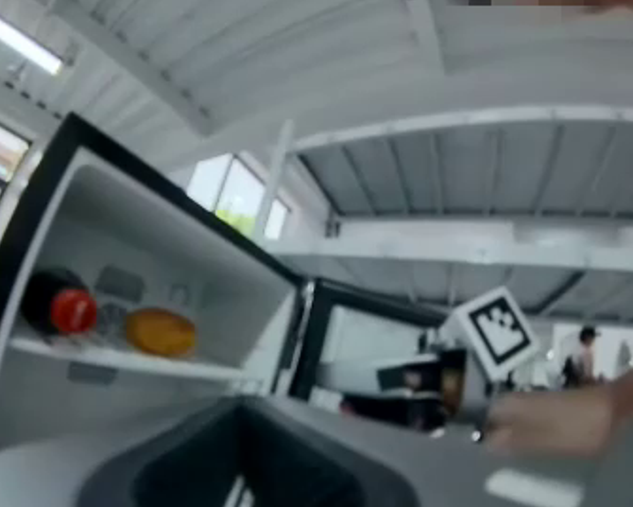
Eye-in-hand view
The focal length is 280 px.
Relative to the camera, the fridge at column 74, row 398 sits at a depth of 29.8 centimeters.
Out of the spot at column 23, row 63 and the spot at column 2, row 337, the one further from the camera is the spot at column 23, row 63.
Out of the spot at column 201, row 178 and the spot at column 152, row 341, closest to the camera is the spot at column 152, row 341.
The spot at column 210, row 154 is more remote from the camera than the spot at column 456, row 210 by 124.8 centimeters.
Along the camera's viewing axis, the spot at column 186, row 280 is 50.0 centimeters out.
